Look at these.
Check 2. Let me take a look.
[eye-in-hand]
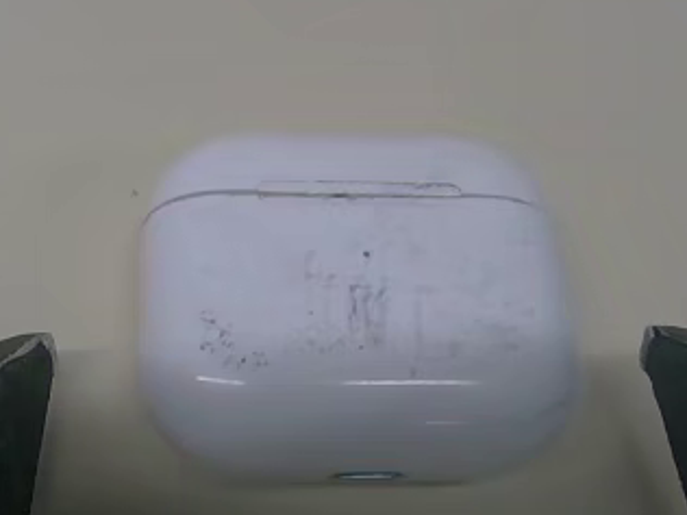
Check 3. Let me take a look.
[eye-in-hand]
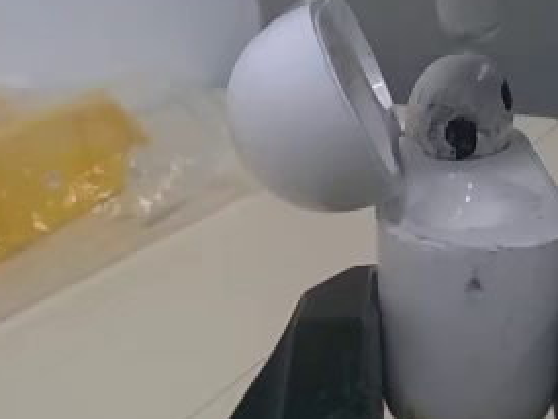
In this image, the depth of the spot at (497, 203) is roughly 7.7 centimeters.
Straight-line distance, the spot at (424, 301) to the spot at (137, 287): 39.9 centimeters.
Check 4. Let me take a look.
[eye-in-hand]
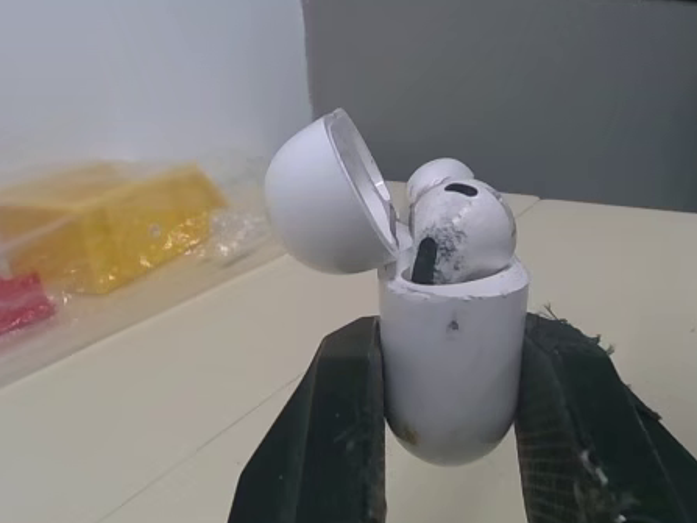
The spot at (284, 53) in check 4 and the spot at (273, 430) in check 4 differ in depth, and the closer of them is the spot at (273, 430) in check 4.
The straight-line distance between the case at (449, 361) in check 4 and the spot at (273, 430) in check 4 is 2.3 centimeters.
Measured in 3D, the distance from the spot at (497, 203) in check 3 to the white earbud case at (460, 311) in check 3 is 1.1 centimeters.
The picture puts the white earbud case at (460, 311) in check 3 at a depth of 7.6 centimeters.
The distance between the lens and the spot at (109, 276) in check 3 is 48.4 centimeters.
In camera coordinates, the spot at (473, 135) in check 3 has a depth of 7.9 centimeters.
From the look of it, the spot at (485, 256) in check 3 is 7.4 centimeters from the camera.
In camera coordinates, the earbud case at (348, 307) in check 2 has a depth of 9.2 centimeters.
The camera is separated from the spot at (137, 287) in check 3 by 46.5 centimeters.
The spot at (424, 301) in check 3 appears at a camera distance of 7.8 centimeters.
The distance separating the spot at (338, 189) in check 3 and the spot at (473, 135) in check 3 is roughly 1.5 centimeters.
